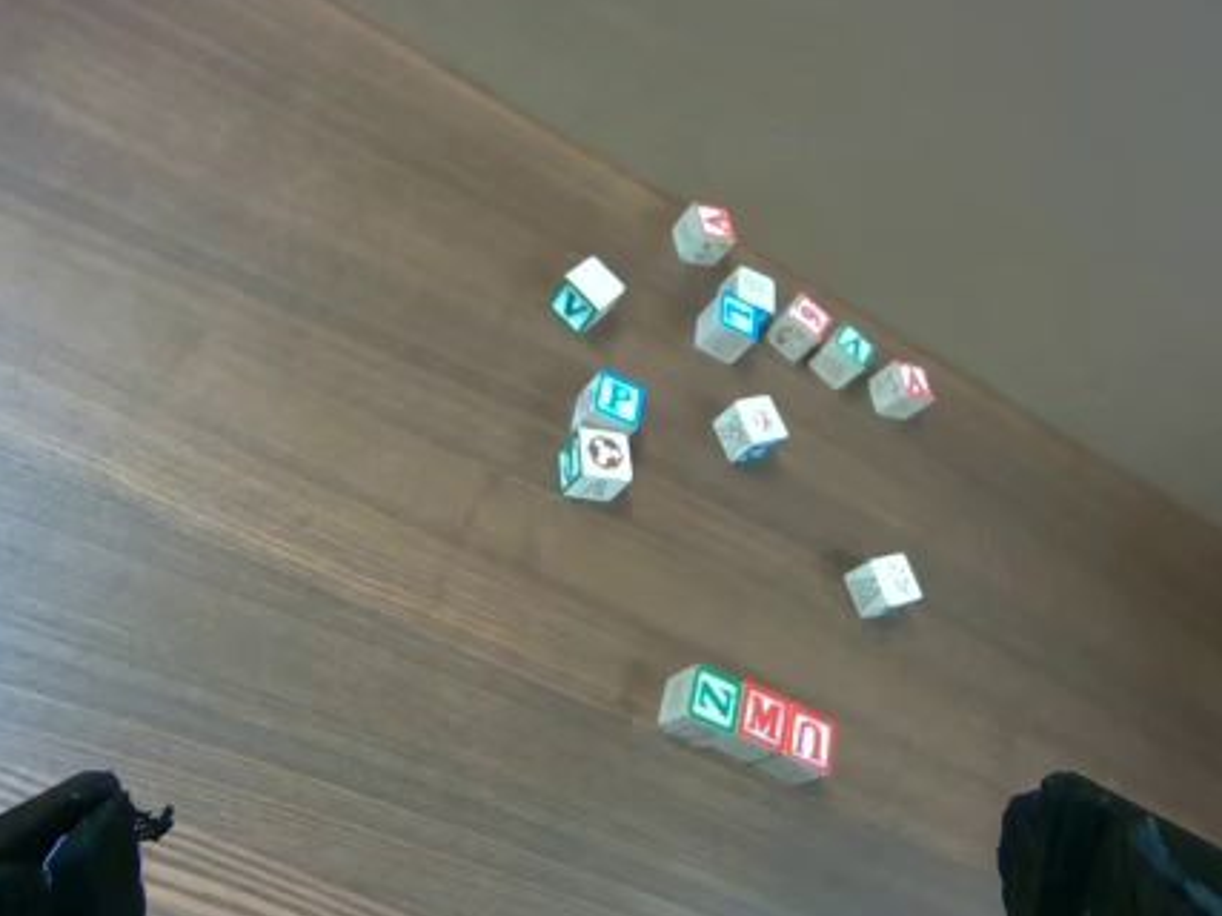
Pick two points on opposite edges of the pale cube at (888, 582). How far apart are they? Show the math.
Real size ~ 4.2 cm
Edges: (851, 598), (915, 572)
Size in the image = sqrt((915 - 851)**2 + (598 - 572)**2) = 69 px
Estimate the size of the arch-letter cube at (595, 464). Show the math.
Real size ~ 3.9 cm
Edges: (595, 427), (595, 499)
Size in the image = 499 - 427 = 72 px
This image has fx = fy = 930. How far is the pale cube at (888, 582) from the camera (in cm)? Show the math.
Distance from the camera = focal length * real size / size in the image = 930 * 4.2 / 69 = 56.6 cm
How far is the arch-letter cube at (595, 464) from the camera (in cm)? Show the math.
Distance from the camera = focal length * real size / size in the image = 930 * 3.9 / 72 = 50.4 cm
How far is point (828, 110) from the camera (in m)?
0.596
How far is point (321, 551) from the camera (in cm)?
44.8
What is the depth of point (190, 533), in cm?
42.3
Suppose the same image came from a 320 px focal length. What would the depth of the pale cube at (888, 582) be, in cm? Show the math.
Distance from the camera = focal length * real size / size in the image = 320 * 4.2 / 69 = 19.5 cm
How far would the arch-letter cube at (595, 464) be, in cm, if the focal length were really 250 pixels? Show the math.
Distance from the camera = focal length * real size / size in the image = 250 * 3.9 / 72 = 13.5 cm
